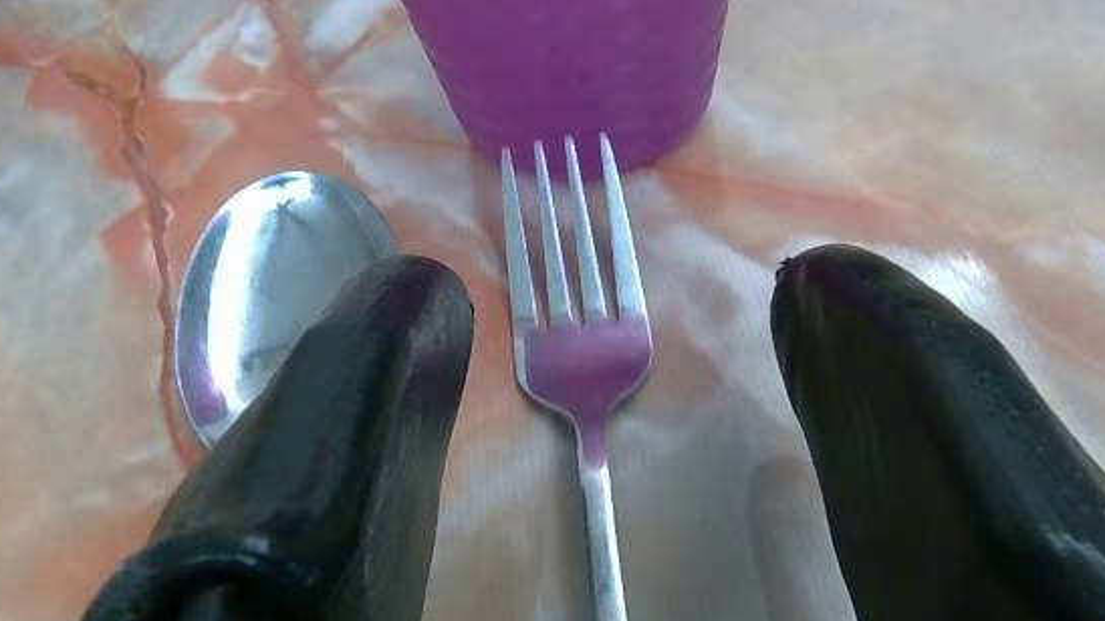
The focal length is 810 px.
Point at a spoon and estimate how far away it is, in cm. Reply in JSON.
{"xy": [269, 299], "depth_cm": 13.1}
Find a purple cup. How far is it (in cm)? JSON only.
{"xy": [553, 11], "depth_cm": 13.0}
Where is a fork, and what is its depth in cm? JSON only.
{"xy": [581, 390], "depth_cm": 13.2}
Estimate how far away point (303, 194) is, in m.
0.14
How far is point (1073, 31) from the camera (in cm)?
17.7
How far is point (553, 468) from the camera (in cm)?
12.6
